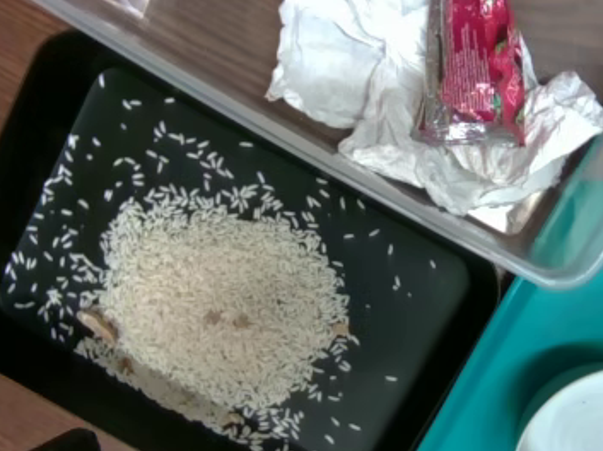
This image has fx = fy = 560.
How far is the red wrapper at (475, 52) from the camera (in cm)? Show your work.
Physical size ≈ 4.5 cm
Endpoints: (427, 51), (521, 54)
Apparent size = sqrt((521 - 427)^2 + (54 - 51)^2) = 94 px
Distance from the camera = focal length * physical size / apparent size = 560 * 4.5 / 94 = 26.8 cm
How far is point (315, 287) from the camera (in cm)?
32.4
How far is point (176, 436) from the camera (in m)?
0.336
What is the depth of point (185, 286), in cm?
32.7
